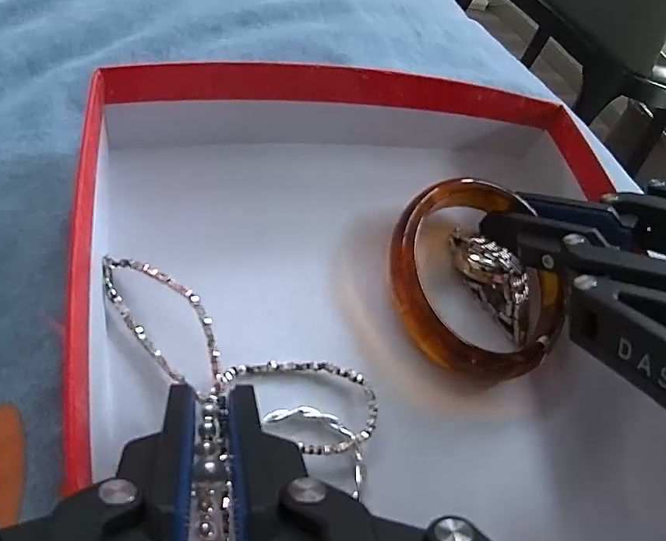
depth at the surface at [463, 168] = 21 centimetres.
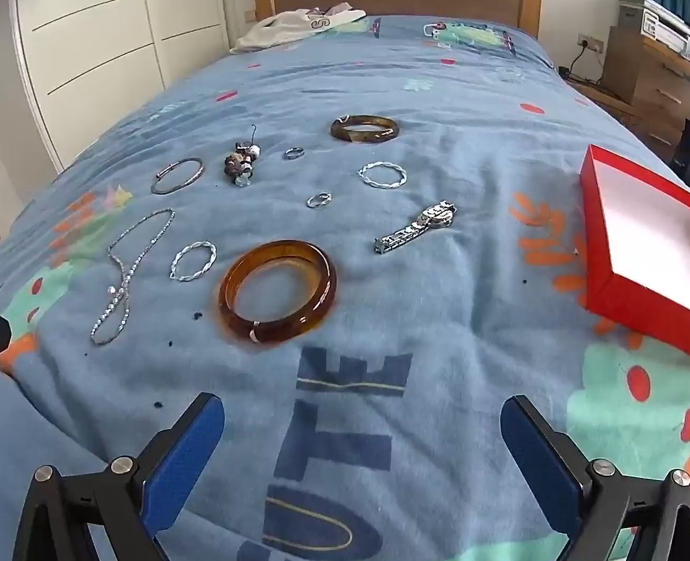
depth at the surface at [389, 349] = 17 centimetres.
